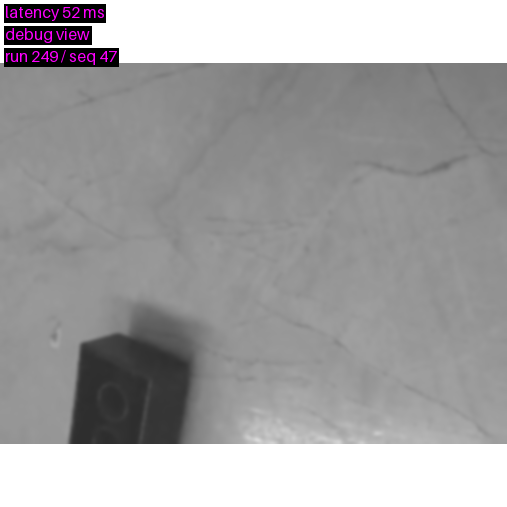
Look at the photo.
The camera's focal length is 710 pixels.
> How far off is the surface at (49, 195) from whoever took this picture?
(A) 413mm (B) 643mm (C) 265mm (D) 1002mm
C
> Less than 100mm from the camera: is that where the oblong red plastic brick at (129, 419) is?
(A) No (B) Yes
A
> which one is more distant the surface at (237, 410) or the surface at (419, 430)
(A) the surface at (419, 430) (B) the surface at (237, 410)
B
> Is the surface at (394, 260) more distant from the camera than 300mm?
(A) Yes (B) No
B
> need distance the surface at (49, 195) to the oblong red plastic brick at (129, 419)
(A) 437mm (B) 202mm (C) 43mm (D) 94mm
D
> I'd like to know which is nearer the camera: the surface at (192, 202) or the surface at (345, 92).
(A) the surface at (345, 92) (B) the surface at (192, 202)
A
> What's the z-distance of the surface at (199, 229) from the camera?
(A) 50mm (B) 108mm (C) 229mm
C
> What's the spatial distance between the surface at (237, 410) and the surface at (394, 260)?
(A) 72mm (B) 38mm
A
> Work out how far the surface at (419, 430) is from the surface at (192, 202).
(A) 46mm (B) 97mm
B
